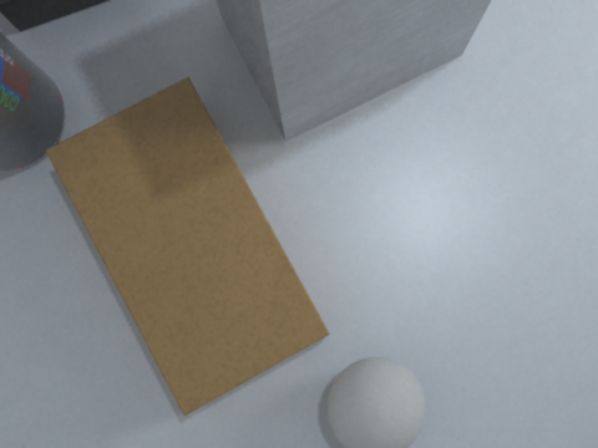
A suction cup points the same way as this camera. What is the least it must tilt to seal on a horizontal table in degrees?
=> 7
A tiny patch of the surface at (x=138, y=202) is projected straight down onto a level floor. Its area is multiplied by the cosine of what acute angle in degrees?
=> 0
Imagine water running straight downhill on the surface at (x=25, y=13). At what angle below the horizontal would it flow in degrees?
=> 90
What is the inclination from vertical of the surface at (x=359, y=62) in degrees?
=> 0
